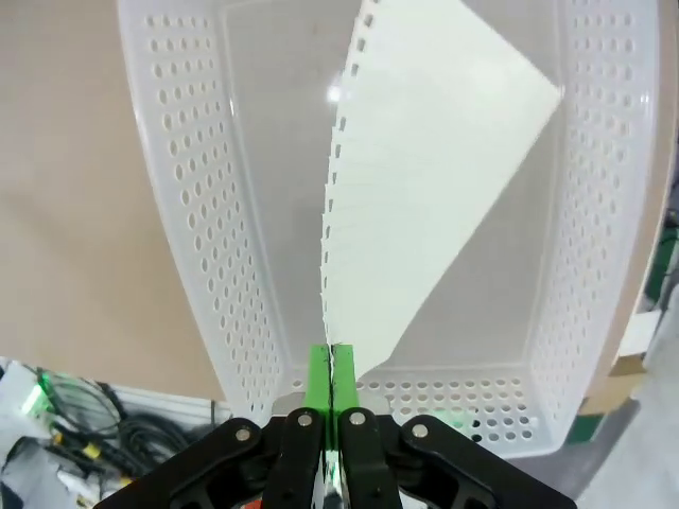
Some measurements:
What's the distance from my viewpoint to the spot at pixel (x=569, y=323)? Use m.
About 0.199 meters.

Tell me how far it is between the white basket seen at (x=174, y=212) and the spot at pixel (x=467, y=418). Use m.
About 0.224 meters.

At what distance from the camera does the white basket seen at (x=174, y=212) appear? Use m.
About 0.161 meters.

